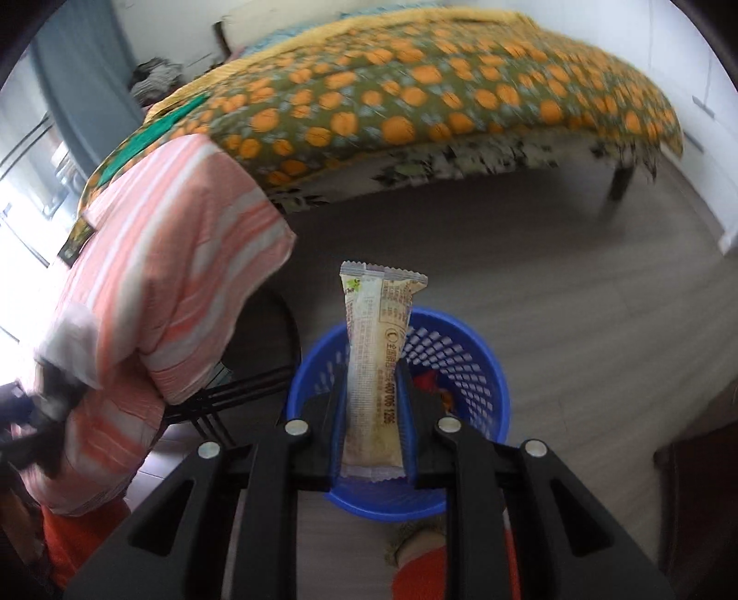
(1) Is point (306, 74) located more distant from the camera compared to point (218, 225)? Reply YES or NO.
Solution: YES
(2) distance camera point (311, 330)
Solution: It's roughly 66.3 cm from the lens.
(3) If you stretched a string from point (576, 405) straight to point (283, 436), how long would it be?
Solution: approx 61.8 cm
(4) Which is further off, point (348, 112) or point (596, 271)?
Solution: That would be point (596, 271).
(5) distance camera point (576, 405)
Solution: Estimated at 44.8 cm.
